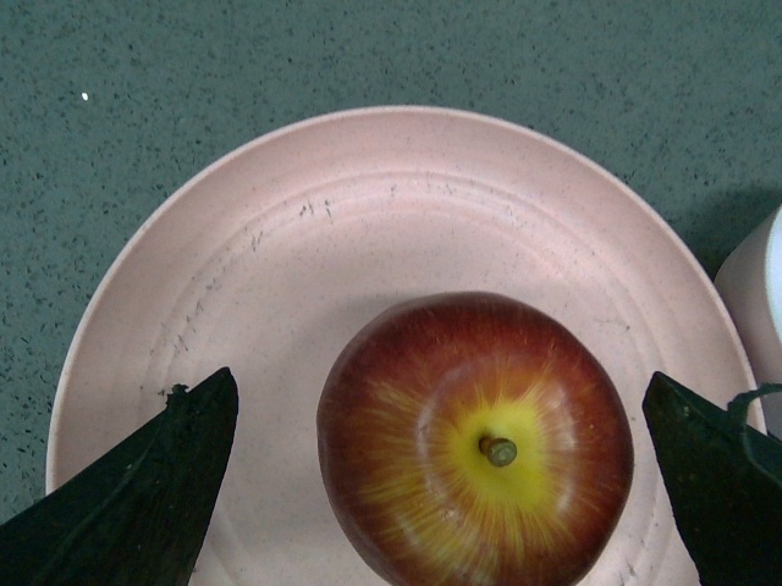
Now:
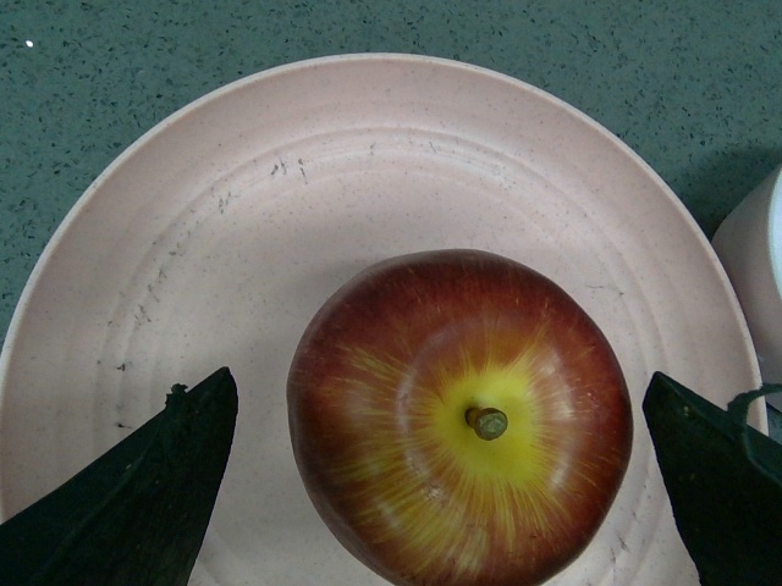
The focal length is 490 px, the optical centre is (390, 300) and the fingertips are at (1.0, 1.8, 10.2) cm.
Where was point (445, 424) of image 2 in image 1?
[460, 451]
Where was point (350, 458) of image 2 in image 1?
[375, 481]
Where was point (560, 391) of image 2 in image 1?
[564, 423]
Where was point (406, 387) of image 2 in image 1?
[426, 418]
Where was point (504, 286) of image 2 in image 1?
[513, 327]
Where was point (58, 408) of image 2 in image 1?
[105, 430]
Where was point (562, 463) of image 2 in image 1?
[567, 489]
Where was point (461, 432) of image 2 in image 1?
[475, 459]
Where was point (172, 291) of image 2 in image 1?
[208, 322]
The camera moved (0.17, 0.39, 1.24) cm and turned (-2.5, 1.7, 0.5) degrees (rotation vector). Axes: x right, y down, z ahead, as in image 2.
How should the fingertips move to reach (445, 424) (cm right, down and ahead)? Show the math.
Match in image 1: (460, 451)
Lens distortion: small
Corrected for the turn = (460, 451) rotated by (2.5, -1.7, -0.5) degrees = (446, 427)
Shift in y = 427 − 424 = 3 px, too small to triangulate
Depth ≈ 9.2 cm
Right of the camera = (x − centre x) × depth ÷ focal length = (445 − 390) × 9.2 ÷ 490 = 1.0 cm
Down from the camera = (y − centre y) × depth ÷ focal length = (424 − 300) × 9.2 ÷ 490 = 2.3 cm
Offset = (right, down, depth) − fingertips = (1.0, 2.3, 9.2) − (1.0, 1.8, 10.2) = (0.0, 0.5, -1.0) cm
Between the fingers? yes
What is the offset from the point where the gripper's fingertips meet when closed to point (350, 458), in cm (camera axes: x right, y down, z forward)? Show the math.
Match in image 1: (375, 481)
Lens distortion: small, but the parallax is too slight for a reliable depth
Depth ≈ 8.9 cm
Right of the camera = (x − centre x) × depth ÷ focal length = (350 − 390) × 8.9 ÷ 490 = -0.7 cm
Down from the camera = (y − centre y) × depth ÷ focal length = (458 − 300) × 8.9 ÷ 490 = 2.9 cm
Offset = (right, down, depth) − fingertips = (-0.7, 2.9, 8.9) − (1.0, 1.8, 10.2) = (-1.7, 1.1, -1.3) cm
Between the fingers? yes
